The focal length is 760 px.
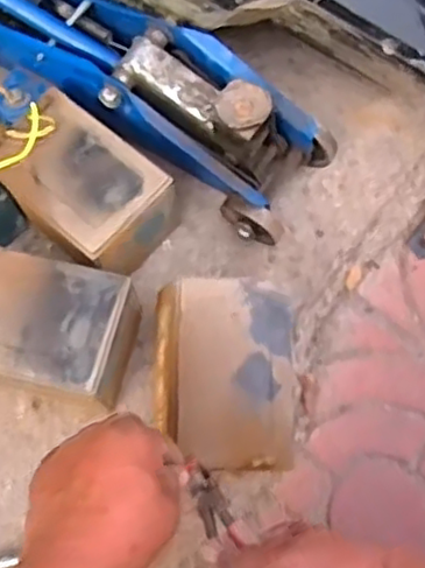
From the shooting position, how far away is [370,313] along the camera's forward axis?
30.13 inches

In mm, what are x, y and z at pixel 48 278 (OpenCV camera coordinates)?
(-134, -6, 637)

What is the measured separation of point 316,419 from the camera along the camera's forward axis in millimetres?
743

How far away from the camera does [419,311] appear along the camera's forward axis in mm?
766

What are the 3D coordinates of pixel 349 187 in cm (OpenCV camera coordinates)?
(14.0, -9.8, 76.8)

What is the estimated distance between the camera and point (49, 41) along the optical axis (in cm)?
70.0

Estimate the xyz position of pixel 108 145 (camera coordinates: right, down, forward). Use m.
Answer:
(-0.092, -0.124, 0.678)

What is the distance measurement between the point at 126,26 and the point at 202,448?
39.3 centimetres

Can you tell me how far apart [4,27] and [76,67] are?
8.9 centimetres

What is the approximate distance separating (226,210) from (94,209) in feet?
0.446

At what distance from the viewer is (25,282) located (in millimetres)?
636

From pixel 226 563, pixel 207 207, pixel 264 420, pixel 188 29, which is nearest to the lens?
pixel 226 563

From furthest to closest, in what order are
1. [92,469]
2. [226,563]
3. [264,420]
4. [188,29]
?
1. [188,29]
2. [264,420]
3. [226,563]
4. [92,469]

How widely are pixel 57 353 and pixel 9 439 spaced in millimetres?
127

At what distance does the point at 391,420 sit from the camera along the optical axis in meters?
0.733

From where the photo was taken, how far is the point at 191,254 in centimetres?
73.8

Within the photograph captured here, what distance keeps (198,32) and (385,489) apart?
44.8cm

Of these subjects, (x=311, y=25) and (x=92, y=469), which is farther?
(x=311, y=25)

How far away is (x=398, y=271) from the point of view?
77.6cm

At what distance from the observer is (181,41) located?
68.5 cm

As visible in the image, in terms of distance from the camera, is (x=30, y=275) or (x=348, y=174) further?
(x=348, y=174)

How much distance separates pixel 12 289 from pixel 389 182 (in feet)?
1.258

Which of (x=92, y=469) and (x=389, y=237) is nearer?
(x=92, y=469)
